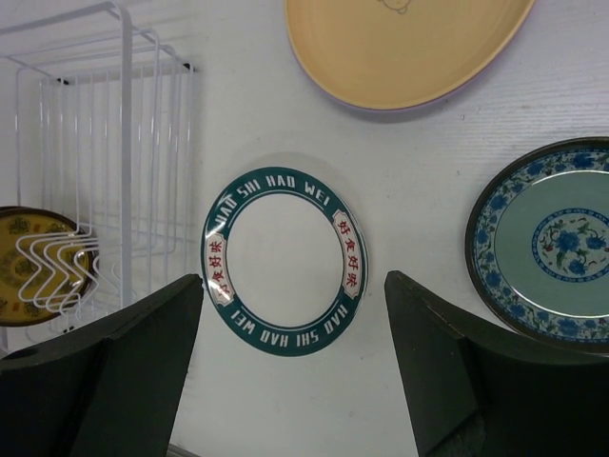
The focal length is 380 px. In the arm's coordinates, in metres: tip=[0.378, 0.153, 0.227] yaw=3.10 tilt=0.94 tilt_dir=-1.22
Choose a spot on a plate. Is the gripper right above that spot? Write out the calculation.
Plate: pixel (379, 54)
Spot straight below the gripper: (406, 245)
Error right in the image ≈ -0.018 m
Error up in the image ≈ 0.161 m
Image right, in the arm's axes = (cos(yaw), sin(yaw)) = (cos(3.10), sin(3.10)) = (-0.999, 0.042)
Image up, in the arm's axes = (-sin(yaw), cos(yaw)) = (-0.042, -0.999)
Move = error right × image right + error up × image up = -0.018 × (-0.999, 0.042) + 0.161 × (-0.042, -0.999) = (0.011, -0.162) m
New position = tip + move = (0.378, 0.153) + (0.011, -0.162) = (0.389, -0.009) m
Distance to move = √(0.011² + (-0.162)²) = 0.162 m
Lined up (within 0.02 m)? 0.162 ≥ 0.02, so no
